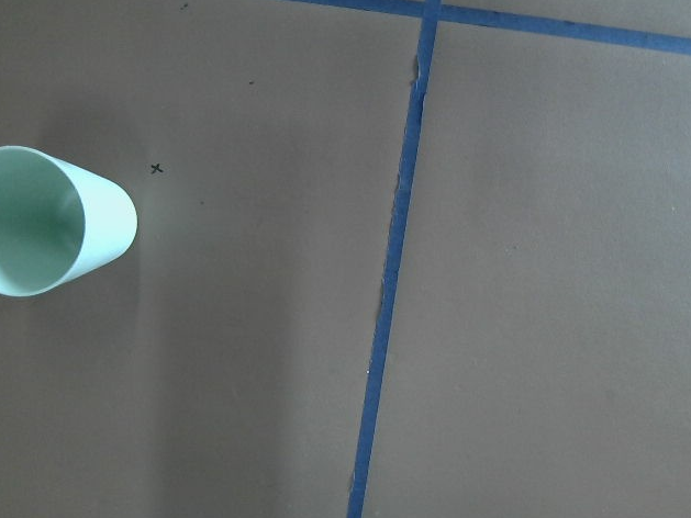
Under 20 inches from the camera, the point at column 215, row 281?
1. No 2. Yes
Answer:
2. Yes
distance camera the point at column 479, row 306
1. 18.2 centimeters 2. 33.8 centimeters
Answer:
2. 33.8 centimeters
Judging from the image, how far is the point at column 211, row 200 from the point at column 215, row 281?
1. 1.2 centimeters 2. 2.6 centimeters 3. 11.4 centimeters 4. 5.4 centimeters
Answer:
4. 5.4 centimeters
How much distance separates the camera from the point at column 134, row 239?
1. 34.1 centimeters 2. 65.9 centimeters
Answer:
1. 34.1 centimeters
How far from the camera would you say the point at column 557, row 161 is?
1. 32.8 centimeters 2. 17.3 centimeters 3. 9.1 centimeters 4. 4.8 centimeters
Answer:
1. 32.8 centimeters
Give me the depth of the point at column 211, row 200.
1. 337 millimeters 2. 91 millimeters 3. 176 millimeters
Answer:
1. 337 millimeters
